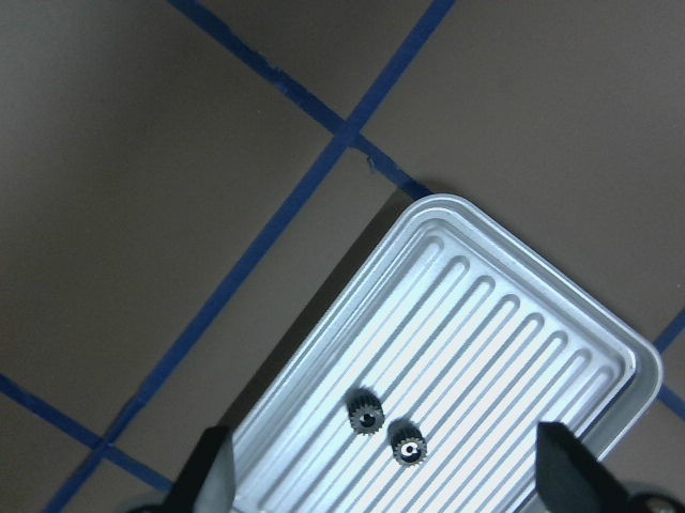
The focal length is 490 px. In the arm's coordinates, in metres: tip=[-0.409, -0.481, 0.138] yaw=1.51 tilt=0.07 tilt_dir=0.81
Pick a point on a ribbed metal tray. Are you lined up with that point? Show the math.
Ribbed metal tray: at (476, 342)
Where the gripper would land: (353, 323)
Error right in the picture ≈ 0.075 m
Error up in the picture ≈ -0.014 m
Picture right, in the arm's axes = (cos(yaw), sin(yaw)) = (cos(1.51), sin(1.51)) = (0.061, 0.998)
Picture up, in the arm's axes = (-sin(yaw), cos(yaw)) = (-0.998, 0.061)
Move = error right × picture right + error up × picture up = 0.075 × (0.061, 0.998) + (-0.014) × (-0.998, 0.061) = (0.019, 0.074) m
Target = tip + move = (-0.409, -0.481) + (0.019, 0.074) = (-0.390, -0.407) m
Length of the move = √(0.019² + 0.074²) = 0.076 m
Lined up (within 0.02 m)? 0.076 ≥ 0.02, so no
